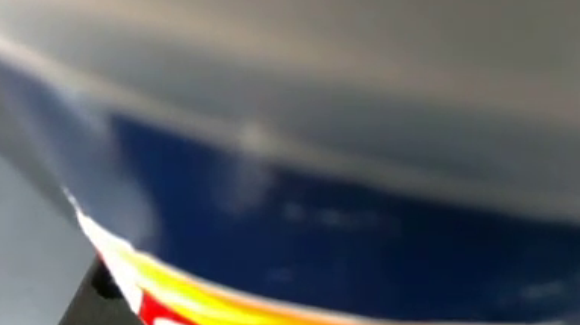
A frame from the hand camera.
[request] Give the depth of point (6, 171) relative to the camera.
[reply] 217 millimeters
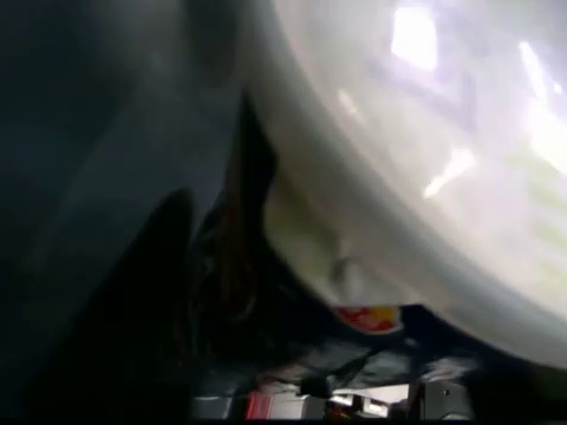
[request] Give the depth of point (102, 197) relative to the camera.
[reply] 231 millimeters
